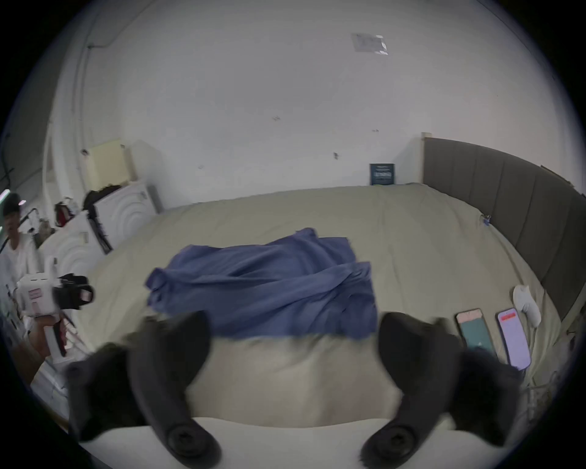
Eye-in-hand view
Tell me the distance from the camera to the spot at (354, 163).
Options: 101 cm | 50 cm

101 cm

The spot at (251, 252) is how far from the spot at (354, 163)?
Options: 89 cm | 45 cm | 176 cm | 348 cm

89 cm

Find the distance between the spot at (228, 324) and the camera.
Options: 29 cm | 18 cm

29 cm

